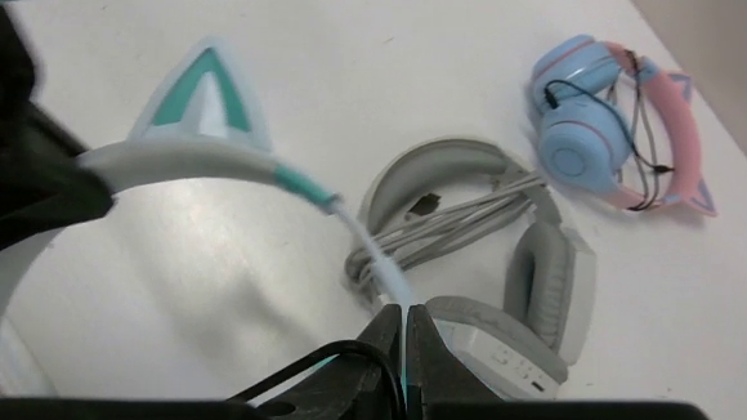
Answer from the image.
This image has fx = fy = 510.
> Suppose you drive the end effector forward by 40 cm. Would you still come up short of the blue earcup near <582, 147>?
no
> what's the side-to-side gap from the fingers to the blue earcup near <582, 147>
14.4 cm right
